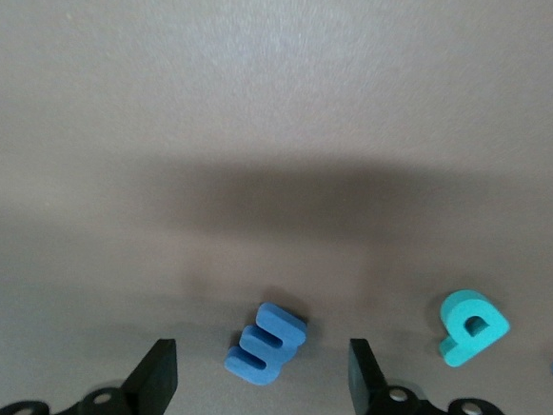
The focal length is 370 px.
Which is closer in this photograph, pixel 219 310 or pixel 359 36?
pixel 359 36

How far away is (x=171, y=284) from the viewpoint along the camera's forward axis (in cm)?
16.1

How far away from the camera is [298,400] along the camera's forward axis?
0.17 meters

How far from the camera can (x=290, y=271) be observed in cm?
15.7

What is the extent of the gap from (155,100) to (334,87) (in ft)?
0.22

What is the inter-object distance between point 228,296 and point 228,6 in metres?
0.12

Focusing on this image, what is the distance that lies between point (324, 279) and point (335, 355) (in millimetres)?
38

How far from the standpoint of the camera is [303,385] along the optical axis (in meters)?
0.17

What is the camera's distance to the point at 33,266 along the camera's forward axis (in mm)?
163

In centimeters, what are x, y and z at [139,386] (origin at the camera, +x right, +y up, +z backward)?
(-4.4, -5.8, -11.8)

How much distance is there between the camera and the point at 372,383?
0.384ft

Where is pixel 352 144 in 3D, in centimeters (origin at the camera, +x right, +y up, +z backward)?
(3.0, 2.4, -14.3)

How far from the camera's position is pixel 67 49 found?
0.14 m

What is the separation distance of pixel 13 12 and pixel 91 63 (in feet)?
0.10

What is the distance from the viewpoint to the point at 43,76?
0.14 metres

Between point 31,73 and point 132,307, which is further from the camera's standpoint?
point 132,307

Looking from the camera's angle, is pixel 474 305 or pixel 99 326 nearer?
pixel 474 305

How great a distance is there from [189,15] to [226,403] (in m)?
0.17

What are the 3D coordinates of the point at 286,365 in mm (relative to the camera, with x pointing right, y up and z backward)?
(5, -73, -169)

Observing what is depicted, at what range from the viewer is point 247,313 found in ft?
0.54

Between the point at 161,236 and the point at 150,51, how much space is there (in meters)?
0.07
